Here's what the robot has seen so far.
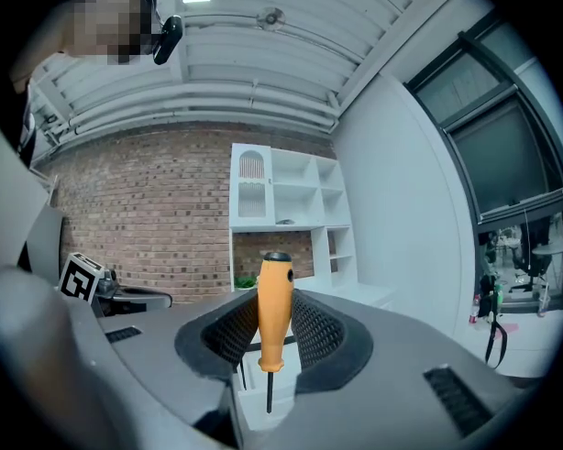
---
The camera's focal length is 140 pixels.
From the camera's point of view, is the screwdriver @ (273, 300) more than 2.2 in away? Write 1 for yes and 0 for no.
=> 1
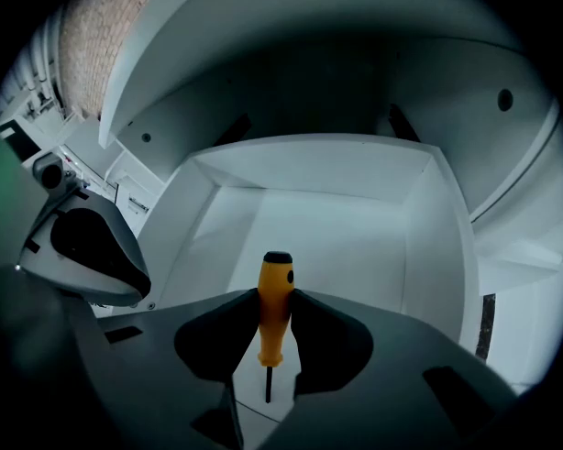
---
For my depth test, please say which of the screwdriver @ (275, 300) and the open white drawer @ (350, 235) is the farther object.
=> the open white drawer
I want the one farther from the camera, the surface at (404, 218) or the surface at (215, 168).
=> the surface at (215, 168)
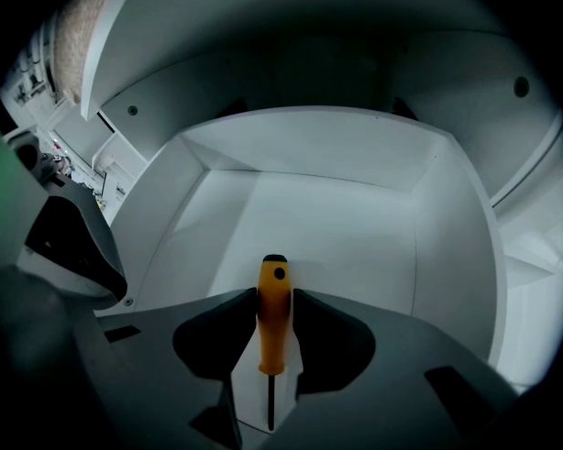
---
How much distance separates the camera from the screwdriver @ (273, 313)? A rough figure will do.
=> roughly 4 in
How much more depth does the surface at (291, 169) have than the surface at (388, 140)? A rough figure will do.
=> roughly 3 in
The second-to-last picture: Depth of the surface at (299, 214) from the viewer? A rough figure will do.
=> roughly 7 in
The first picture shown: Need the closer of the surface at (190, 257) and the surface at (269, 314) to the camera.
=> the surface at (269, 314)
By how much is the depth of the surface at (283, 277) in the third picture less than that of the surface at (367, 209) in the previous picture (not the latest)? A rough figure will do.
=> 2 in
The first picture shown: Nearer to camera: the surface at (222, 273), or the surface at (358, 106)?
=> the surface at (222, 273)
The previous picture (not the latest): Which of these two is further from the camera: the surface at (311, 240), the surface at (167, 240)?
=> the surface at (167, 240)
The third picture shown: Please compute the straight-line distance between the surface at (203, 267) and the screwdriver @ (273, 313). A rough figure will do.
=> roughly 4 in
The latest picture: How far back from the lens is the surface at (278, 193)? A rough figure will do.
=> roughly 7 in
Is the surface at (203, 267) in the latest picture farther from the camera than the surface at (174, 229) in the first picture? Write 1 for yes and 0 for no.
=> 0
